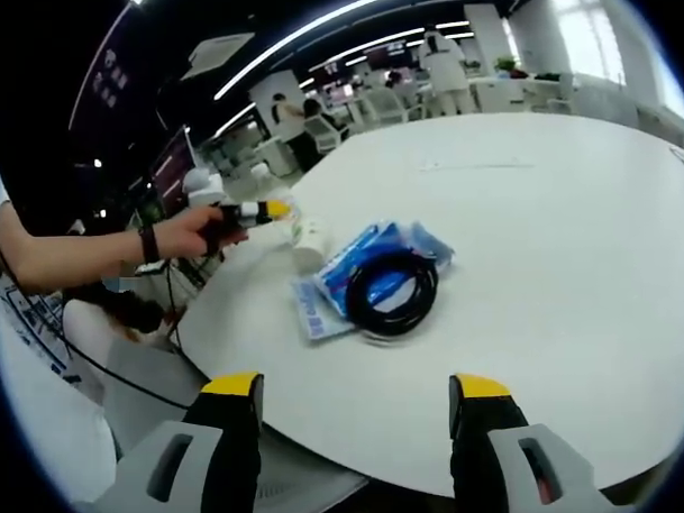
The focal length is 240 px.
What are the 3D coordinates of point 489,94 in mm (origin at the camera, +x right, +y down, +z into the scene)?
(1741, -1979, 1953)

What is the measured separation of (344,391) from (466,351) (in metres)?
0.132

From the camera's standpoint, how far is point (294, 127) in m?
2.907

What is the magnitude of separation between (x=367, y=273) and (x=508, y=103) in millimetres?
3249

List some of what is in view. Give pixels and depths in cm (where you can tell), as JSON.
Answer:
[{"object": "black cable coil", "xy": [390, 285]}, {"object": "white table", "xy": [565, 209]}, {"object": "paper cup", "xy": [311, 245], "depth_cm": 37.2}, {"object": "blue packet", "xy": [362, 260], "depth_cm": 31.4}]

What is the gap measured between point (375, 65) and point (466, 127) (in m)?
2.749

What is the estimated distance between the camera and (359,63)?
2.589 meters

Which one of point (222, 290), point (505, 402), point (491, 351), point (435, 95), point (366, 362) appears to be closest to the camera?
point (505, 402)

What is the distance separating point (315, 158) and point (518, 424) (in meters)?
3.597

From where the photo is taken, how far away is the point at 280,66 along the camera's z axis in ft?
11.960

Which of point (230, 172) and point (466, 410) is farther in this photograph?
point (230, 172)

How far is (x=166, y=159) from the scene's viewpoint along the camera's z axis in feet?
1.839

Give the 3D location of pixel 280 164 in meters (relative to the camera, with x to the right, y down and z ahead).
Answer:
(-1.039, -1.547, 3.686)

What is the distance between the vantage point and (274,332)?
1.074 ft

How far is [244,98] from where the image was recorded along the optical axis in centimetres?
394.5

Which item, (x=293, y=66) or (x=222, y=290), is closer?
(x=222, y=290)

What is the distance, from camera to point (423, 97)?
7.624ft

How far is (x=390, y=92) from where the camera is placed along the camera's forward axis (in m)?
2.199
